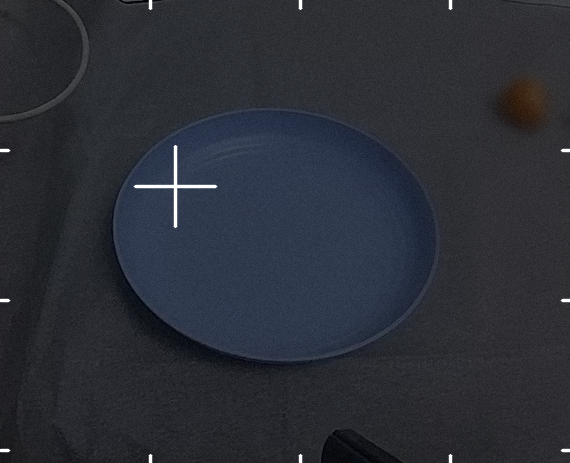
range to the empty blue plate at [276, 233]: 41.5 centimeters
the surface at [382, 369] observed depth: 36.0 centimeters
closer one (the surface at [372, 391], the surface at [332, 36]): The surface at [372, 391]
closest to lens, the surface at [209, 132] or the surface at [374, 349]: The surface at [374, 349]
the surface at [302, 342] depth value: 36.5 centimeters
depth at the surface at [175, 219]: 41.1 centimeters
